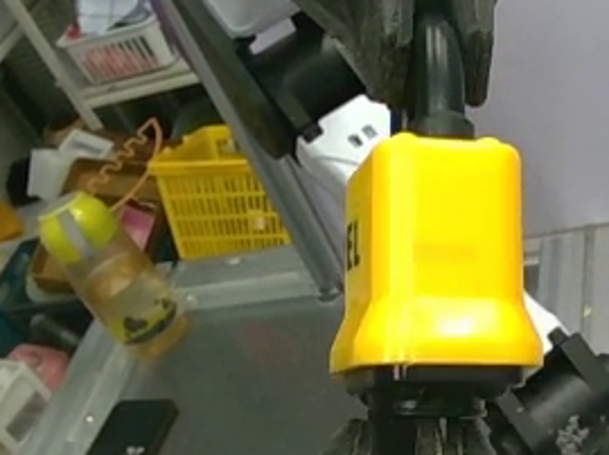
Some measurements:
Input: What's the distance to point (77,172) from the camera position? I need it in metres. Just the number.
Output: 2.433
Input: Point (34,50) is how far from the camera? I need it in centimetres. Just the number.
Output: 272.7
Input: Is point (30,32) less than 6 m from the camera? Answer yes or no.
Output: Yes.
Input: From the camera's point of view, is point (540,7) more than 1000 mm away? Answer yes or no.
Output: No.
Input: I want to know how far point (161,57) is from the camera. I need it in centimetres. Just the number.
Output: 242.1
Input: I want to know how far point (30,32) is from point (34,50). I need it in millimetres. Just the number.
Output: 177
